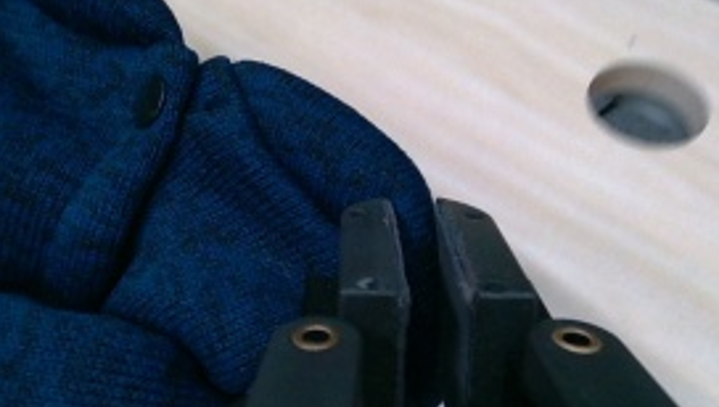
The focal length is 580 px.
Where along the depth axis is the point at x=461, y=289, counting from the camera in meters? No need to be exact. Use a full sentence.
The depth of the point at x=461, y=289 is 0.08 metres.
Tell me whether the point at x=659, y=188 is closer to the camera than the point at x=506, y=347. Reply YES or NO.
NO
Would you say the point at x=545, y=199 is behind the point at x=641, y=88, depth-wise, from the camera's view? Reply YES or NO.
NO
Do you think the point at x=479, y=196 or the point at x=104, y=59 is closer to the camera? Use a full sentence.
Comparing the point at x=479, y=196 with the point at x=104, y=59, the nearer to the camera is the point at x=104, y=59.
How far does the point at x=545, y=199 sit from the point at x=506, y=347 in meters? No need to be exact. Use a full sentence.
The distance of the point at x=506, y=347 from the point at x=545, y=199 is about 0.16 metres.
